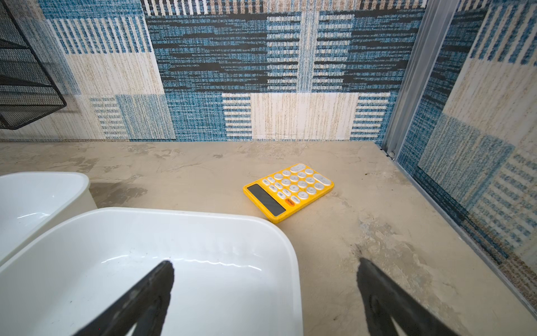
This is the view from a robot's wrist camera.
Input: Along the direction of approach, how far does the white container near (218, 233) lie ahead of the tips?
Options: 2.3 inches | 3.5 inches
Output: 3.5 inches
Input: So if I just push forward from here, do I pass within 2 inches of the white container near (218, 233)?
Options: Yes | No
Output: No
